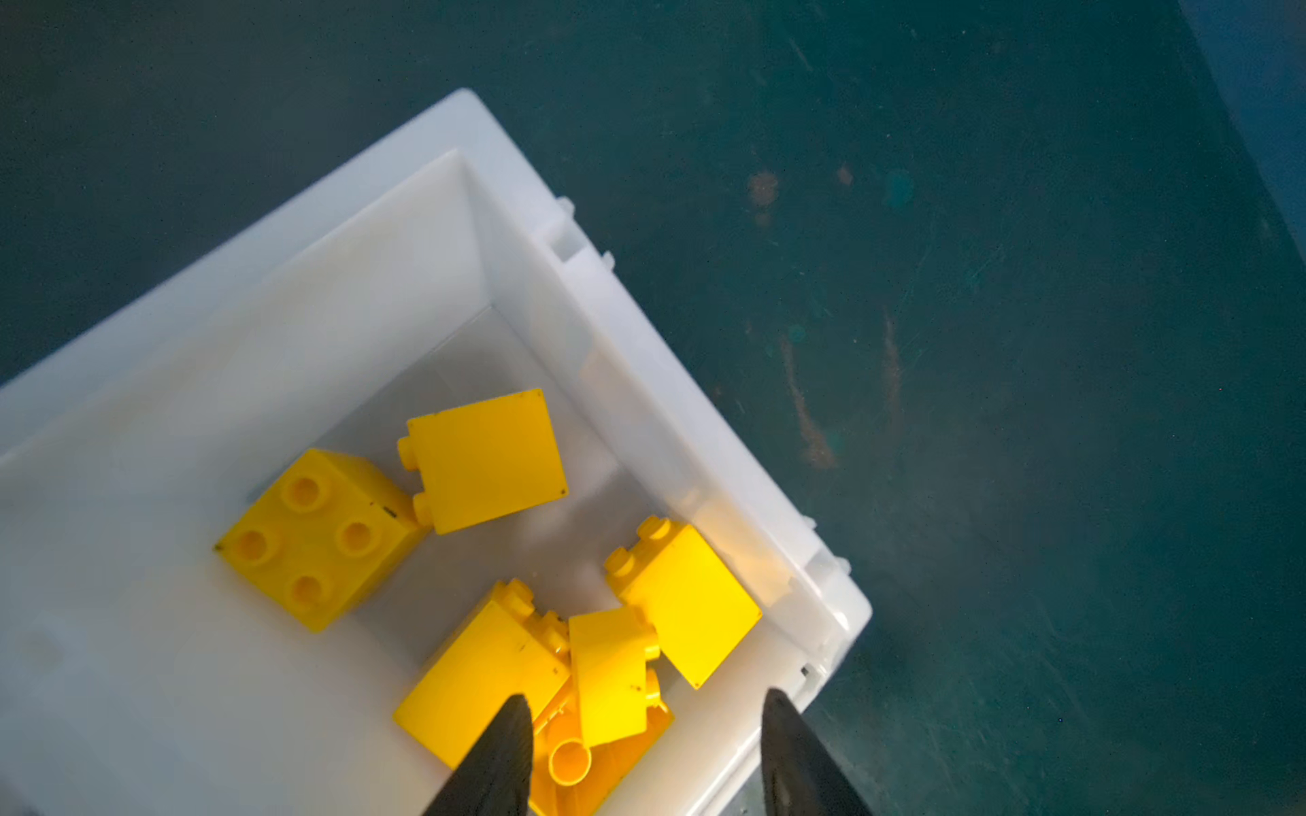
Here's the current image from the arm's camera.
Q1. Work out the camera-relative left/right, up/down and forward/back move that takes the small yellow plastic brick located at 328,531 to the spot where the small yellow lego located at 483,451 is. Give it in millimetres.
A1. right 35 millimeters, up 18 millimeters, forward 13 millimeters

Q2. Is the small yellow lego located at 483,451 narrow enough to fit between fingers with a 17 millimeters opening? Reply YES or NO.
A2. NO

